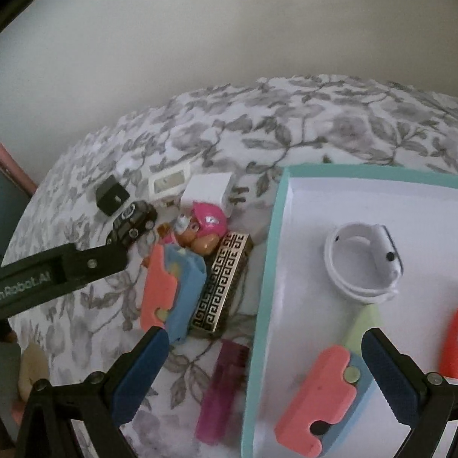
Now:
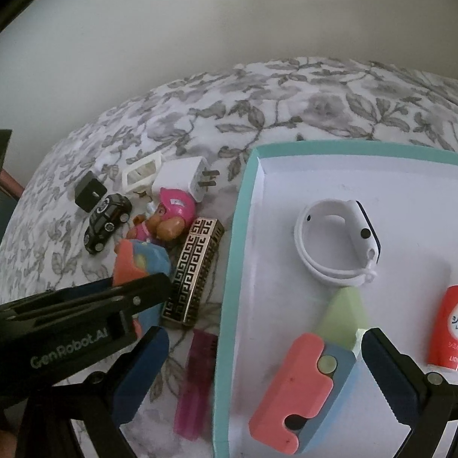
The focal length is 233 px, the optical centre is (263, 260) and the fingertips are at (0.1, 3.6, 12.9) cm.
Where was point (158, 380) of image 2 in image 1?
[180, 387]
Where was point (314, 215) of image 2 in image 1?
[342, 236]
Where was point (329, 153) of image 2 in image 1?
[355, 176]
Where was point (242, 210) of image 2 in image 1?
[275, 229]
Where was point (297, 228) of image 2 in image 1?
[327, 248]
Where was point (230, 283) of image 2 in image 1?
[263, 298]
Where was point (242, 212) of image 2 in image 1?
[275, 232]
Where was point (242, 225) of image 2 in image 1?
[275, 244]
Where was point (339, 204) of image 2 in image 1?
[366, 227]
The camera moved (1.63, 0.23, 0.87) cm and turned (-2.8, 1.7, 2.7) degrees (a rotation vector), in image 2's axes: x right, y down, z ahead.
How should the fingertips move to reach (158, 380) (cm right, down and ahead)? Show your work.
Match in image 1: (180, 387)
Lens distortion: too large to triangulate
Depth by eye ≈ 14.5 cm
Right of the camera ≈ -7.9 cm
Down from the camera ≈ 9.1 cm
Offset = (right, down, depth) - fingertips = (-7.9, 9.1, 14.5) - (0.1, 3.6, 12.9) = (-8.0, 5.5, 1.6) cm
If I closed now, would that point be between the fingertips? no
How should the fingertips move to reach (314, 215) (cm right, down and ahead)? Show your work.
Match in image 1: (342, 236)
Lens distortion: too large to triangulate
Depth by eye ≈ 15.0 cm
Right of the camera ≈ 3.4 cm
Down from the camera ≈ -3.0 cm
Offset = (right, down, depth) - fingertips = (3.4, -3.0, 15.0) - (0.1, 3.6, 12.9) = (3.3, -6.6, 2.1) cm
If I closed now, would that point be between the fingertips? no
